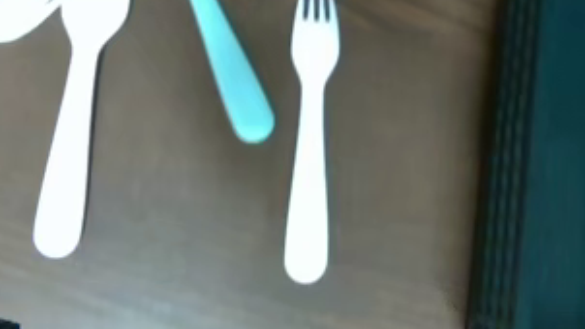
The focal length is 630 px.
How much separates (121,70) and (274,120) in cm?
8.4

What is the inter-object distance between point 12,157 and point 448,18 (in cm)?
24.6

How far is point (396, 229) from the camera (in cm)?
33.7

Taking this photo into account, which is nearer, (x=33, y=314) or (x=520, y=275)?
(x=520, y=275)

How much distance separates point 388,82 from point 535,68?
0.091m

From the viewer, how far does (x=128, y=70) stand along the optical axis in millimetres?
332

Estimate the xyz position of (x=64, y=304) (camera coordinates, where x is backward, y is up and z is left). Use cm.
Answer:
(-31.6, -6.9, 11.2)

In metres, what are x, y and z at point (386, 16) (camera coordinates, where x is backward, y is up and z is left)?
(-0.351, 0.084, -0.053)

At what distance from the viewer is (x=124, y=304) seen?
0.319 metres

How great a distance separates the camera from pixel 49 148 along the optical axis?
1.060 ft

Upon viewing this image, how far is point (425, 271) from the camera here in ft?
1.103

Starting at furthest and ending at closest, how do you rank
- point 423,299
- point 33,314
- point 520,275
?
point 423,299, point 33,314, point 520,275

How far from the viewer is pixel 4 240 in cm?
31.6

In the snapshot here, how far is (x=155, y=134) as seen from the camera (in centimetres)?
33.0

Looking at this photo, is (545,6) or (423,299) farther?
(423,299)

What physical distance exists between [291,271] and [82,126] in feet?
0.429

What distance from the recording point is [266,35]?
0.342m

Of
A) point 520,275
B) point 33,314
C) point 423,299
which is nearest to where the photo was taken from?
point 520,275

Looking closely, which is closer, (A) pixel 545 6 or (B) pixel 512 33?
(A) pixel 545 6

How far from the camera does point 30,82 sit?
0.326 metres

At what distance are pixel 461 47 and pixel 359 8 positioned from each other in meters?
0.063

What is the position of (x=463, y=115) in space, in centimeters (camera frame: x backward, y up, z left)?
(-34.8, 2.8, -9.6)
